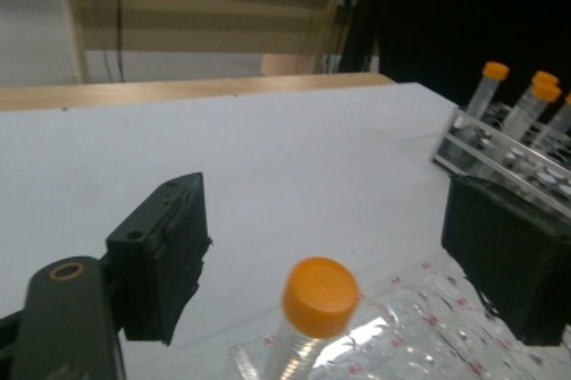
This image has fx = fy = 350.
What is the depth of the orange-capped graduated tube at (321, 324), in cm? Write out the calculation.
Real size ≈ 1.7 cm
Endpoints: (284, 315), (342, 330)
Apparent size = √((342 - 284)² + (330 - 315)²) = 60 px
Distance from the camera = focal length · real size / apparent size = 350 · 1.7 / 60 = 9.9 cm
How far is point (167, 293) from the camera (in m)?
0.069
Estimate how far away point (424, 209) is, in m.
0.348
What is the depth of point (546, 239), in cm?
6.7
